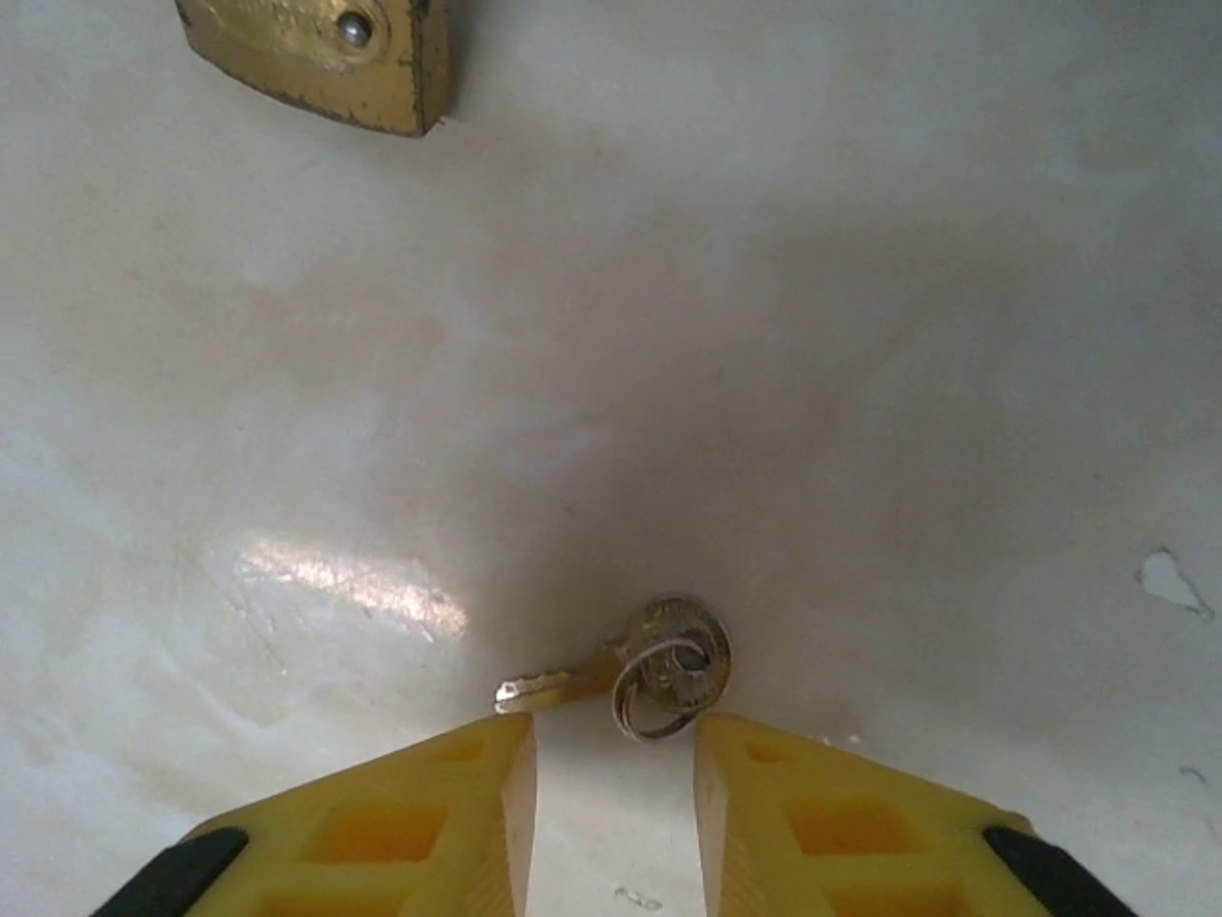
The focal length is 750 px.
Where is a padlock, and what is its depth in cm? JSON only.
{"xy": [327, 58], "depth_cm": 7.8}
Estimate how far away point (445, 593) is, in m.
0.104
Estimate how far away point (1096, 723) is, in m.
0.100
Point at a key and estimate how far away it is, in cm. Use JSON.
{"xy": [640, 677], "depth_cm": 10.2}
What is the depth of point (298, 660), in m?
0.108
